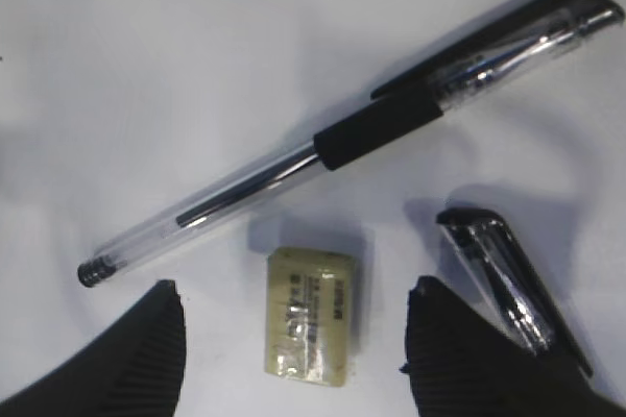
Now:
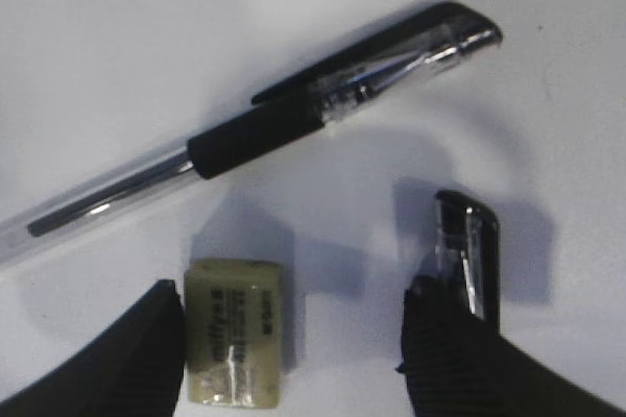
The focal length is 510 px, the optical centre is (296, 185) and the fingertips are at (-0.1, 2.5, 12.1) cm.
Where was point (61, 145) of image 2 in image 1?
[204, 145]
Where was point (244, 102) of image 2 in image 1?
[363, 99]
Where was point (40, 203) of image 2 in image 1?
[186, 198]
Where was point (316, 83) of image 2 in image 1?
[434, 74]
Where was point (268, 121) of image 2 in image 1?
[388, 113]
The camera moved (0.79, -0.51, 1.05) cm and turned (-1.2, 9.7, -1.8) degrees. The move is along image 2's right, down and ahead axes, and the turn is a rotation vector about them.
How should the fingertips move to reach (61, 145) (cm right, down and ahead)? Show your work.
Match in image 1: (204, 145)
Lens distortion: small
With the camera's turn undone = (204, 145) rotated by (1.2, -9.7, 1.8) degrees = (112, 128)
Parallax in x = 112 - 61 = 51 px
Pixels from centre = 112 - 296 = -184 px
Depth = (focal length * move right - pixels from centre * move ahead) / parallax = (510 * 0.79 - (-184) * 1.05) / 51 = (402.9 - (-193.2)) / 51 = 596.1 / 51 = 11.7 cm
Right of the camera = (x - centre x) * depth / focal length = (61 - 296) * 11.7 / 510 = -5.4 cm
Down from the camera = (y - centre y) * depth / focal length = (145 - 185) * 11.7 / 510 = -0.9 cm
From the fingertips = (right, down, depth) - fingertips = (-5.4, -0.9, 11.7) - (-0.1, 2.5, 12.1) = (-5.3, -3.4, -0.4) cm
Between the fingers? no
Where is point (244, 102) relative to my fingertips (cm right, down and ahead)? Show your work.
Match in image 1: (363, 99)
Lens distortion: small
With the camera's turn undone = (363, 99) rotated by (1.2, -9.7, 1.8) degrees = (279, 89)
Parallax in x = 279 - 244 = 35 px
Pixels from centre = 279 - 296 = -17 px
Depth = (focal length * move right - pixels from centre * move ahead) / parallax = (510 * 0.79 - (-17) * 1.05) / 35 = (402.9 - (-17.85)) / 35 = 420.75 / 35 = 12.0 cm
Right of the camera = (x - centre x) * depth / focal length = (244 - 296) * 12.0 / 510 = -1.2 cm
Down from the camera = (y - centre y) * depth / focal length = (102 - 185) * 12.0 / 510 = -2.0 cm
From the fingertips = (right, down, depth) - fingertips = (-1.2, -2.0, 12.0) - (-0.1, 2.5, 12.1) = (-1.1, -4.5, -0.1) cm
Between the fingers? no
